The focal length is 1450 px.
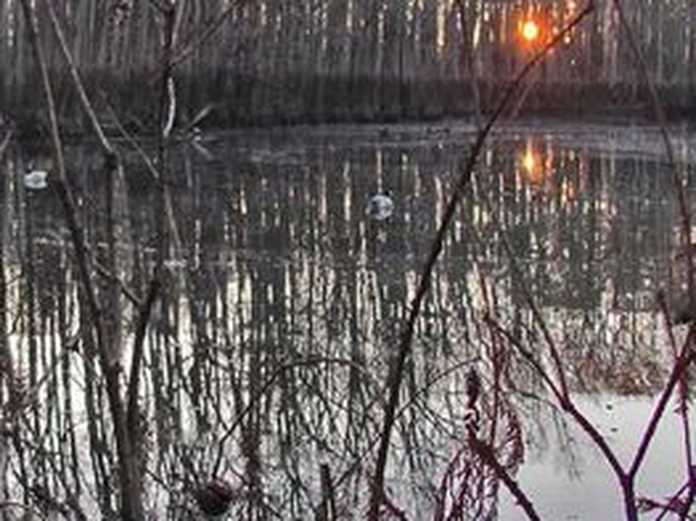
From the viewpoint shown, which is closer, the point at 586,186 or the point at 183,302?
the point at 183,302

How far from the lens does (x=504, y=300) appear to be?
8.43m

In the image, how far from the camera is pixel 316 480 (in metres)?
4.82

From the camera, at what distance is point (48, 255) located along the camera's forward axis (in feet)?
34.4

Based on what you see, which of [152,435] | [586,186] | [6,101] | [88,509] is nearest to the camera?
[88,509]

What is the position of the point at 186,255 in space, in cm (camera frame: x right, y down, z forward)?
(-113, -4, 1004)

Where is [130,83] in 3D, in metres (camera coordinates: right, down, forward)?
(-4.29, -3.51, 28.40)

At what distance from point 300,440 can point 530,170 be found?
14558 millimetres

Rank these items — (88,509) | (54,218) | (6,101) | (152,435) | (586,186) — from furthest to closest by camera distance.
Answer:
(6,101), (586,186), (54,218), (152,435), (88,509)

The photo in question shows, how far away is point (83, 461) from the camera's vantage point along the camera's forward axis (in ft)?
16.3

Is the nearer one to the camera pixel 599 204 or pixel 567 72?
pixel 599 204

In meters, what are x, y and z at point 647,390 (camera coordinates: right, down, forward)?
(1.28, 0.56, 6.39)

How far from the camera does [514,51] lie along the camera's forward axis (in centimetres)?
4876

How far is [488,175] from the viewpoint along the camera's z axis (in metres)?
17.7

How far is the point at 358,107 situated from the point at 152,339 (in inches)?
1255

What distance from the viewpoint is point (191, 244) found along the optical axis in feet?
35.1

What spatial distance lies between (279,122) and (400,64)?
7.53 m

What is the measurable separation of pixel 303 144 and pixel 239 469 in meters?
21.9

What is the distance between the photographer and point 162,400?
226 inches

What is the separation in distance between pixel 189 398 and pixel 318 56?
108 ft

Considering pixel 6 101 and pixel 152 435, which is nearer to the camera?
pixel 152 435

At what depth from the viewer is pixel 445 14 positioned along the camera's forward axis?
1818 inches

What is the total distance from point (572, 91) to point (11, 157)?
30.6 meters
